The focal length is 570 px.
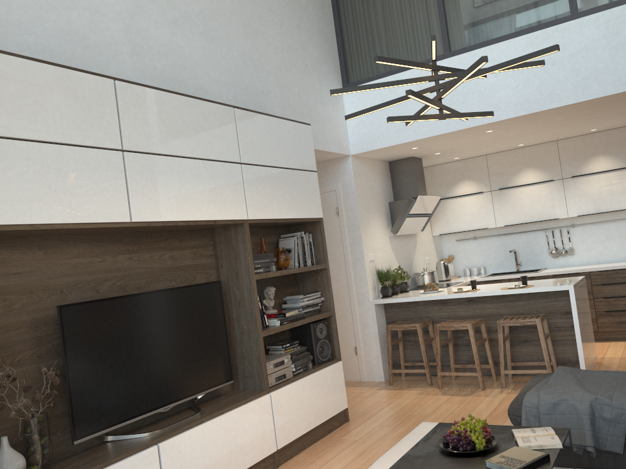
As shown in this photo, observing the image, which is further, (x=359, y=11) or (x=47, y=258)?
(x=359, y=11)

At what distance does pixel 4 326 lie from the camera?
2.76 meters

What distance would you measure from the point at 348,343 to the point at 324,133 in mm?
2253

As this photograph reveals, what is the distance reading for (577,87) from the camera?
4.92 m

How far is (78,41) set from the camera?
336cm

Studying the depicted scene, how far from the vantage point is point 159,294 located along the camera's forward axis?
3.43 metres

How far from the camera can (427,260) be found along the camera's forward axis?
24.7 feet

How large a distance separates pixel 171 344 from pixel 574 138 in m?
5.52

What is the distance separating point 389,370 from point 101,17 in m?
4.07

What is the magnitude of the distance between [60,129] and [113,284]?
966 millimetres

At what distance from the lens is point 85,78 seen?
295cm

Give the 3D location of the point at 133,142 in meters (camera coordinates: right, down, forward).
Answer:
(-0.99, -0.51, 3.16)

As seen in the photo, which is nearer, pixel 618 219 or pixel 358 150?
pixel 358 150

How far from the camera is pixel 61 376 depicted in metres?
2.98

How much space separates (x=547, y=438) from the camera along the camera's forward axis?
2769 mm

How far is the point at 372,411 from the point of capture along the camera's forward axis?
494cm

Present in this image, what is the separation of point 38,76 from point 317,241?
2.59m

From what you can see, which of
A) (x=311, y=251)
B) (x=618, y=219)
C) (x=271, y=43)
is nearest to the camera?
(x=311, y=251)

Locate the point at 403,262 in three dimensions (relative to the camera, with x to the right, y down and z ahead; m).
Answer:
(1.08, 0.34, 6.88)

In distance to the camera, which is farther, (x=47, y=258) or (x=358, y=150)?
(x=358, y=150)

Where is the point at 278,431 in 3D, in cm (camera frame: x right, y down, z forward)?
(-23, 134, 390)

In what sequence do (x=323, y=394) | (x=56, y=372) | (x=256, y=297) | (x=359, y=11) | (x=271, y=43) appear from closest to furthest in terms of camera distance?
(x=56, y=372)
(x=256, y=297)
(x=323, y=394)
(x=271, y=43)
(x=359, y=11)

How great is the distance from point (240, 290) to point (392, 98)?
2869mm
